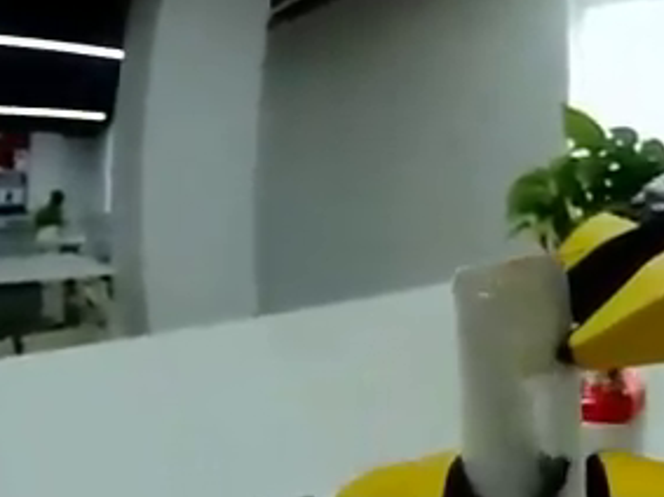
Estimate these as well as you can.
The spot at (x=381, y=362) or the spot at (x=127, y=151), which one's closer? spot at (x=381, y=362)
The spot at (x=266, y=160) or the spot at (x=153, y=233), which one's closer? spot at (x=153, y=233)
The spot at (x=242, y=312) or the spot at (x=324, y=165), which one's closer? spot at (x=242, y=312)
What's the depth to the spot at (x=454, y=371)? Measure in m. 0.59
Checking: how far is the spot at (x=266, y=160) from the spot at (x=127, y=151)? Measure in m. 1.57
